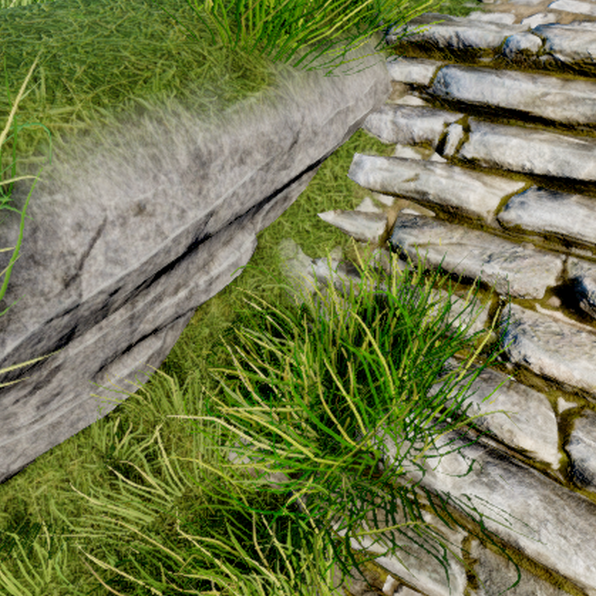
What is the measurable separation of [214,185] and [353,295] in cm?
111

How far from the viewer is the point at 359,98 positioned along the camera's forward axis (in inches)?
104

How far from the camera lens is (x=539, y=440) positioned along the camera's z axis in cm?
217

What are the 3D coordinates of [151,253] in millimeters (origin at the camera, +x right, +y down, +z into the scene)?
(-519, -158, 1548)

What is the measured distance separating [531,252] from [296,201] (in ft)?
4.29

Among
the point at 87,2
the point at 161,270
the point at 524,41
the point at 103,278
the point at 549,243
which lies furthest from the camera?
the point at 524,41

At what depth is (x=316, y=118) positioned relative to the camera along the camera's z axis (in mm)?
2255

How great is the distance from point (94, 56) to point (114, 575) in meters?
2.30

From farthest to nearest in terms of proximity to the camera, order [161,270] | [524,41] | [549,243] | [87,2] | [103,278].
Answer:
[524,41]
[549,243]
[87,2]
[161,270]
[103,278]

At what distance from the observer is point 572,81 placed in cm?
278

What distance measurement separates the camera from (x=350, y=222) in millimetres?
2705

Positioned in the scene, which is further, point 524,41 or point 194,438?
point 524,41

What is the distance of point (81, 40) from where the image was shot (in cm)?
172

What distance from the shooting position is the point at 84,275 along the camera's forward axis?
1383 mm

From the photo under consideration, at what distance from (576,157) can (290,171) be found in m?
1.55

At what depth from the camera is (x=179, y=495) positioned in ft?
7.30

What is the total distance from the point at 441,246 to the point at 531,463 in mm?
1115

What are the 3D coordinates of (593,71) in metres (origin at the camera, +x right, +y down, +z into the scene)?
(1.72, -1.34, 2.79)

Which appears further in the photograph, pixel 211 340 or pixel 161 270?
pixel 211 340

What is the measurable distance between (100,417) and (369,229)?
5.80ft

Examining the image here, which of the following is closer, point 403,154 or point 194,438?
point 194,438

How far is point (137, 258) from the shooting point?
4.95ft

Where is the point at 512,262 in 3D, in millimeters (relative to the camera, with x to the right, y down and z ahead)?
(1090, -194, 2463)
